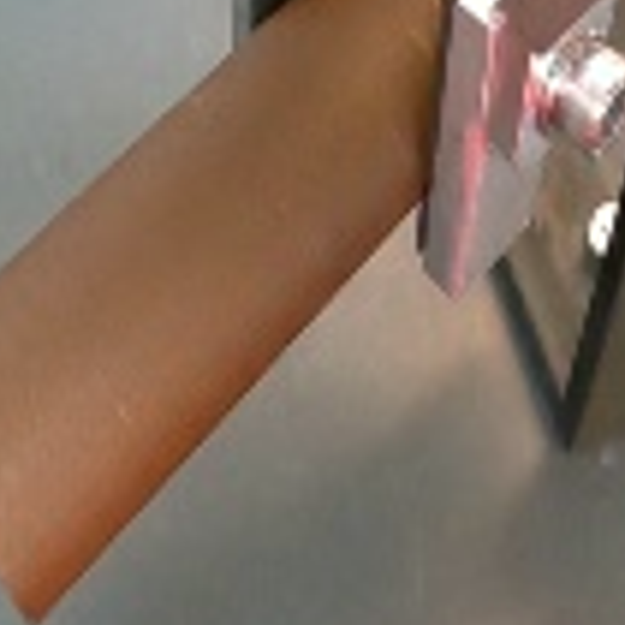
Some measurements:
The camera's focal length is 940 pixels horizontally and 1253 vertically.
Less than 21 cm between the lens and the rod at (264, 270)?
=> Yes
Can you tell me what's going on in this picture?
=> It's a blurry close-up of a thick, smooth brown rod-like object slanting across the view above a plain grey surface, with a shiny metallic piece at the upper right.
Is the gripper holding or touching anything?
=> A smooth brown rod-like object appears to meet the metallic piece at the upper right, but it isn't clear whether it is being gripped.
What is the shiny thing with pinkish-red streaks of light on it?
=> It looks like an angular silvery metal piece with a rounded shiny fitting beside it, though its exact purpose isn't clear.
